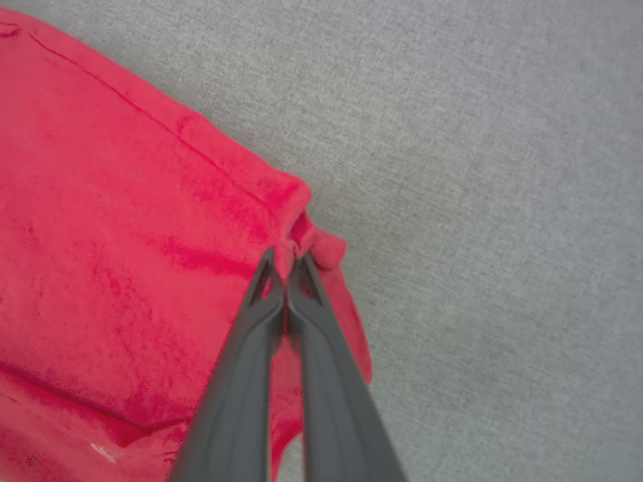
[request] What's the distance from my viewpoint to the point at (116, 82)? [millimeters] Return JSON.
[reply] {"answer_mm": 157}
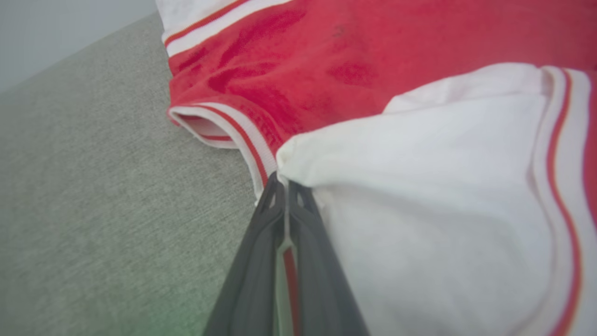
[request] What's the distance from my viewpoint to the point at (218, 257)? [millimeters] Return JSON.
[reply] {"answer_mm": 92}
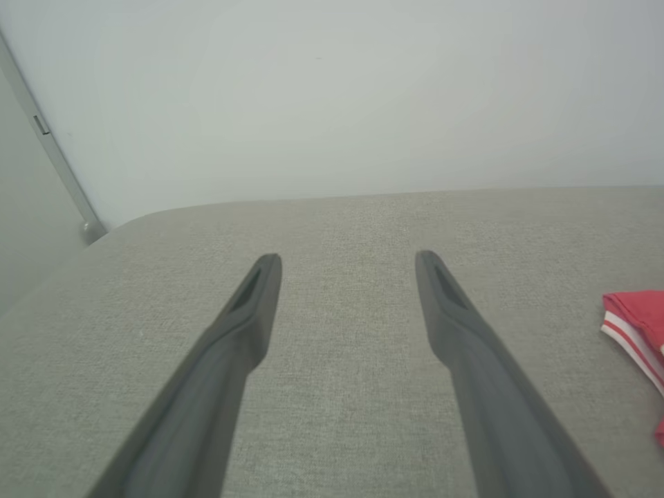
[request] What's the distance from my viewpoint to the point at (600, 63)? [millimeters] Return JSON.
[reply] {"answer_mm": 462}
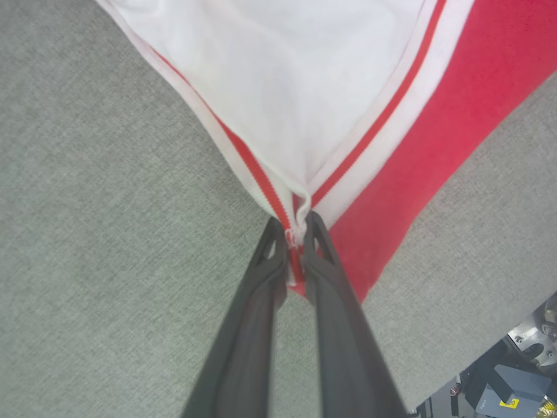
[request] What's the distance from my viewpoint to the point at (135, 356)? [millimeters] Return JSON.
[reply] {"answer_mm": 158}
